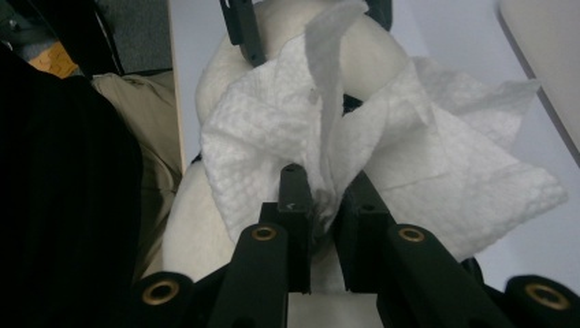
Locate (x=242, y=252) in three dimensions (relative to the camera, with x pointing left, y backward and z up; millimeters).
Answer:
(10, -63, -19)

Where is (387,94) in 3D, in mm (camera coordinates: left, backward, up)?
(-36, -110, 26)

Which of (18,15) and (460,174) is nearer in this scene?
(460,174)

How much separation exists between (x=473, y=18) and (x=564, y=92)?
0.377ft

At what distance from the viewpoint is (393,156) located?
0.384 feet

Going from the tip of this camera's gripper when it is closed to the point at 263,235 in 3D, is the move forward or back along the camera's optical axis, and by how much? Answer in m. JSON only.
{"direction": "back", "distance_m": 0.042}

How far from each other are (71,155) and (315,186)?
29.8 cm

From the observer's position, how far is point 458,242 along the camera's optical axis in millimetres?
97

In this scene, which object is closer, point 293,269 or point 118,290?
point 293,269

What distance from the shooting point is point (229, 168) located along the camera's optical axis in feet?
0.332

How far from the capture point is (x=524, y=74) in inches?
11.14

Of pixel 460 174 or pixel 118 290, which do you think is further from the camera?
pixel 118 290

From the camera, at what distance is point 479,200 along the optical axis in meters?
0.101

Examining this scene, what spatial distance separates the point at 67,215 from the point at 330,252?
0.284 meters

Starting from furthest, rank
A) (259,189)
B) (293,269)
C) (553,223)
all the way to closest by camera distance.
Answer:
(553,223)
(259,189)
(293,269)

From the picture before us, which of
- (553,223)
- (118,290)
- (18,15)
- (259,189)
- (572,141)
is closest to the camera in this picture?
(259,189)

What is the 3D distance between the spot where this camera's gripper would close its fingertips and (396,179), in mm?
33

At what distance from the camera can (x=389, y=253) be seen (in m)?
0.066

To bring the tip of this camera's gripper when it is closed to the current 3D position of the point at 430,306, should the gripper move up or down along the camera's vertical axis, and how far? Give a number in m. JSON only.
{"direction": "down", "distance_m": 0.017}

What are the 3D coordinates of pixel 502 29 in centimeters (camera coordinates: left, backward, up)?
(-21.8, -30.2, 13.8)

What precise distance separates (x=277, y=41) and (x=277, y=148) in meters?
0.086

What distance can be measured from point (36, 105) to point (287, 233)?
337 mm

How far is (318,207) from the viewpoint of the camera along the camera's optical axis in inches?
3.64

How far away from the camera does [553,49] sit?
0.255 metres

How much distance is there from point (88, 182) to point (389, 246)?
0.317m

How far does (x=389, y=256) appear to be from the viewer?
0.066 meters

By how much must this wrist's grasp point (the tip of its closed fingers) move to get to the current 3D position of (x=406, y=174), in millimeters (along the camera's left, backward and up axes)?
(-37, -3, 3)
